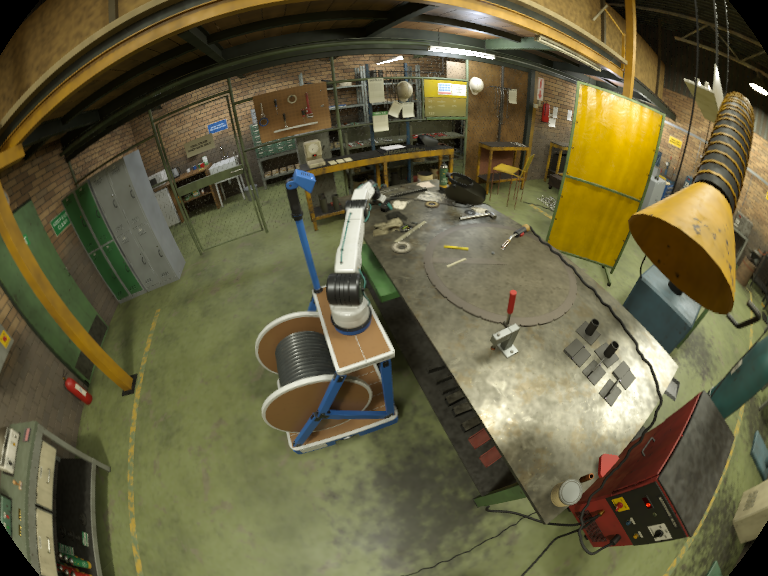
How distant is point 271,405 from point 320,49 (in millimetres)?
3586

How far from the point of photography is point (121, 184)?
1878mm

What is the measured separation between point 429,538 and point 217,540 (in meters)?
1.31

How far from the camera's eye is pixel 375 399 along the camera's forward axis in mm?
1585

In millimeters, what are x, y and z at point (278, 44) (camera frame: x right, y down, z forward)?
(-1222, -2821, 2060)

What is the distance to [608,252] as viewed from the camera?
232.6 centimetres

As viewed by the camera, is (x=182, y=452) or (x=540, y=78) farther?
(x=540, y=78)

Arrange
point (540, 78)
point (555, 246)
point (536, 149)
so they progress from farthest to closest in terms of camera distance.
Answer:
point (536, 149) > point (540, 78) > point (555, 246)

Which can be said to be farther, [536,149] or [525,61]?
[536,149]

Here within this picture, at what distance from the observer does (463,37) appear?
2598mm

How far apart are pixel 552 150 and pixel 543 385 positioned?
18.983 feet

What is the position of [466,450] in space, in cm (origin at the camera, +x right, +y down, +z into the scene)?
(45.2, 89.0, 125.1)

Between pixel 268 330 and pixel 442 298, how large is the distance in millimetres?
894

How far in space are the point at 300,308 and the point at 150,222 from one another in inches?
89.66

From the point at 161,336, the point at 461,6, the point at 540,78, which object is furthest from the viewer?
the point at 540,78

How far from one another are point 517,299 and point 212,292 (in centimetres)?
301.2

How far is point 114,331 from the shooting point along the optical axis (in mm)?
2250

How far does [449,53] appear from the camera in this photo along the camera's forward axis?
8.950 ft

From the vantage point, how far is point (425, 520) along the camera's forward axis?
3.649 ft

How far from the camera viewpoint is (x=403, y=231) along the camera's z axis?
1.57 metres

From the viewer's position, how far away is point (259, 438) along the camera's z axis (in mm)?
1513

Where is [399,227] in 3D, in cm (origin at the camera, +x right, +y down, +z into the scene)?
(9.2, -36.1, 158.4)

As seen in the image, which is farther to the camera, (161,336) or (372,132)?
(372,132)
